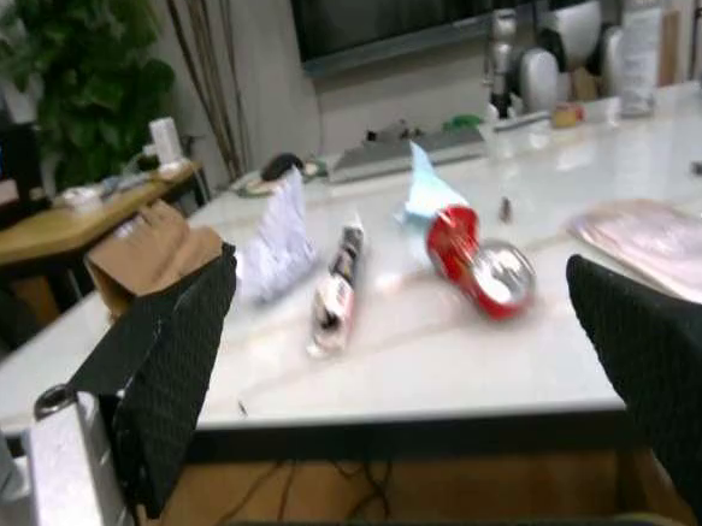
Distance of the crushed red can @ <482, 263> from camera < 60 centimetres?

Yep

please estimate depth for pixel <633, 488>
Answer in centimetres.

Maybe 85.4 centimetres.

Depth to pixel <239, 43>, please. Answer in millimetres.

Pixel <239, 43> sits about 2583 millimetres away.

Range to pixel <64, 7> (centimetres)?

The camera is 221.7 centimetres from pixel <64, 7>.

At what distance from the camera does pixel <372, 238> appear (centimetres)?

About 51.1 centimetres.

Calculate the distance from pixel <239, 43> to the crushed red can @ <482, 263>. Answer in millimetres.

roughly 2650 millimetres

